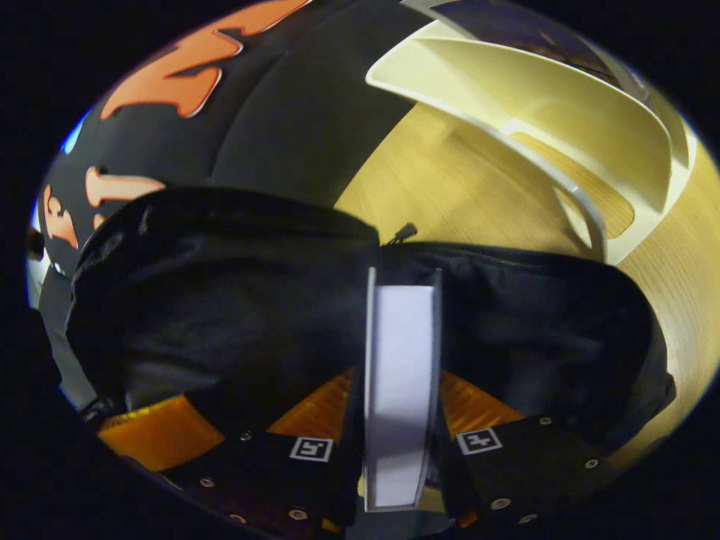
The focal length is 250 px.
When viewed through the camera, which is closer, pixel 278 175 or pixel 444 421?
pixel 444 421

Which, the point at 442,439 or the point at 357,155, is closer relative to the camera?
the point at 442,439

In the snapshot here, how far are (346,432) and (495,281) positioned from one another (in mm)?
187

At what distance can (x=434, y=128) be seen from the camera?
0.326 metres

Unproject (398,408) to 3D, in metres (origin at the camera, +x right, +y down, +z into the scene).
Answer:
(0.018, 0.077, 0.098)

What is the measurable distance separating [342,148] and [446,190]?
0.267 meters

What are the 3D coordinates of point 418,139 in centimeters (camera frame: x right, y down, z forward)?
(9.7, -26.1, 35.8)

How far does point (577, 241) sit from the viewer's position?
0.504 ft

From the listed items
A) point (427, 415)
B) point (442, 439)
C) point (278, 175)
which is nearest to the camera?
point (442, 439)

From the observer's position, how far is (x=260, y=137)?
1.150 ft

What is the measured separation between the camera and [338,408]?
96 mm

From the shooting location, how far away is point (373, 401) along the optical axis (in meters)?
0.102

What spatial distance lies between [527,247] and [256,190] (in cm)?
49.5

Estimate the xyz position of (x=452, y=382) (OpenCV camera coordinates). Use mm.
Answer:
(50, 70, 112)

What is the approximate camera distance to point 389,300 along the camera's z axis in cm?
12.5

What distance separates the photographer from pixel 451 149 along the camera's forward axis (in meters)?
0.293

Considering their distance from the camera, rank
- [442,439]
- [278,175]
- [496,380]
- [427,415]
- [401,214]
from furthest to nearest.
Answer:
1. [278,175]
2. [401,214]
3. [496,380]
4. [427,415]
5. [442,439]

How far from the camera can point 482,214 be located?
24.2 cm

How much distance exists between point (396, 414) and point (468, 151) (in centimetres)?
33.9

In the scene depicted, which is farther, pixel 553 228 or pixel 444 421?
pixel 553 228

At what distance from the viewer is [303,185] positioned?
0.491m

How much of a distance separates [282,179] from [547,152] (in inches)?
18.34

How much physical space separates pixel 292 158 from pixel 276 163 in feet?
0.108
